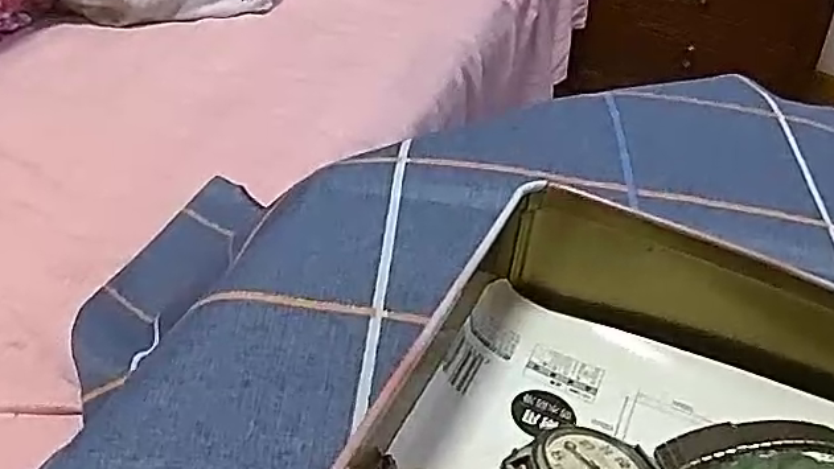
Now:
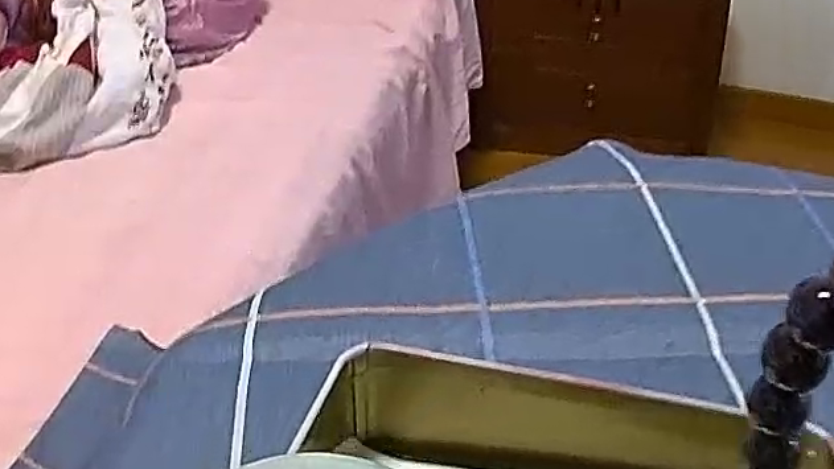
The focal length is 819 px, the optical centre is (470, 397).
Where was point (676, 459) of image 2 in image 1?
[814, 355]
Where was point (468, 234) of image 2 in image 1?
[617, 123]
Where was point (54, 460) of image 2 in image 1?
[139, 296]
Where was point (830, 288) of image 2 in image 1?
moved
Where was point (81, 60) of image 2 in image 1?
out of view
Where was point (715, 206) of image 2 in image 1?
out of view
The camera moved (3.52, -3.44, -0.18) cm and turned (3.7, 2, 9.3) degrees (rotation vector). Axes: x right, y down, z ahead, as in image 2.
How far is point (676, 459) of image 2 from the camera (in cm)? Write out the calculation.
Match in image 1: (814, 355)
Lens distortion: too large to triangulate
Estimated depth ≈ 24.6 cm
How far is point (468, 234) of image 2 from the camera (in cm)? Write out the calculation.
Match in image 1: (617, 123)
Lens distortion: too large to triangulate
Estimated depth ≈ 36.1 cm
